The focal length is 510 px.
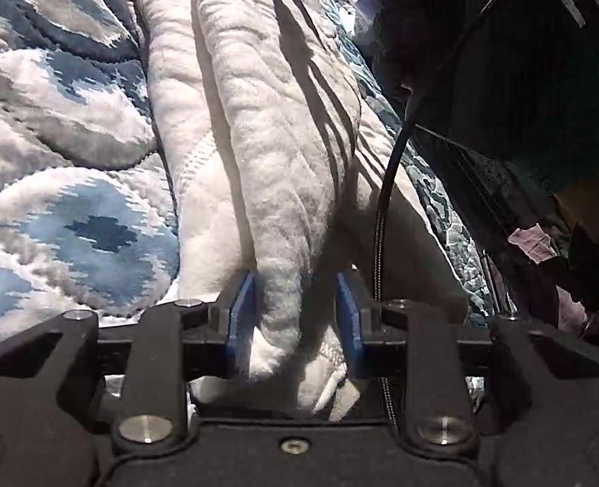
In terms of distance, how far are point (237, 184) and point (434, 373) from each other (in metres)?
0.103

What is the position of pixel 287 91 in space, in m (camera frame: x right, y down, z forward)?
(-0.004, -0.054, 0.177)

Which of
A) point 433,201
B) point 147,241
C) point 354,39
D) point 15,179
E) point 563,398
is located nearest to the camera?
point 563,398

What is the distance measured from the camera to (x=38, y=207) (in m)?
0.120

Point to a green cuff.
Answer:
[592,107]

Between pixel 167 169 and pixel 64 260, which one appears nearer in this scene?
pixel 64 260

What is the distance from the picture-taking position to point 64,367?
7.5 centimetres

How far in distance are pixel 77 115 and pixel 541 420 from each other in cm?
14.8

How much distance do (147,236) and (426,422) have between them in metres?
0.113

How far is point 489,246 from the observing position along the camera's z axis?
703mm

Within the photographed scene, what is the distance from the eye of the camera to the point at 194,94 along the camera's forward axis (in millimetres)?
181

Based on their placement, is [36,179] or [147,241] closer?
[36,179]

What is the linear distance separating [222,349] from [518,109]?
0.576ft

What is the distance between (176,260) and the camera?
163mm

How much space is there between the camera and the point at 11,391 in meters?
0.066

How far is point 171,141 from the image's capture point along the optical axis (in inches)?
6.91

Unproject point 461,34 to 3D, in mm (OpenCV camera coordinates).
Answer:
(72, -90, 200)

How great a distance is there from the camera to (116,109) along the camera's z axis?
0.164m
